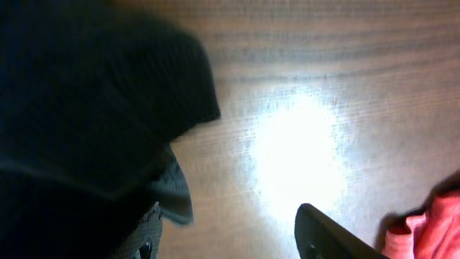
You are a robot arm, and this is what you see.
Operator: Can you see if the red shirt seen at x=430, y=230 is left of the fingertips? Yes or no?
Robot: No
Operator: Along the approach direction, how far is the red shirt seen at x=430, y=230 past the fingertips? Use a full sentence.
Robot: In the gripper's forward direction, the gap from the tips to the red shirt seen at x=430, y=230 measures 8.0 cm.
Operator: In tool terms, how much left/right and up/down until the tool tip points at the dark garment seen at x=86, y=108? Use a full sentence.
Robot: The alignment correction needed for the dark garment seen at x=86, y=108 in the end effector's frame is 6.3 cm to the left and 3.7 cm up.
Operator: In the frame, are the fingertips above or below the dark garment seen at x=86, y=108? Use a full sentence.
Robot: The fingertips appear below the dark garment seen at x=86, y=108 in the frame.
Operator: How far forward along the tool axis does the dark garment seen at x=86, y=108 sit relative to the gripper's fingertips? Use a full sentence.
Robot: In the pointing direction, the distance still to close between the jaws and the dark garment seen at x=86, y=108 is 2.5 cm.
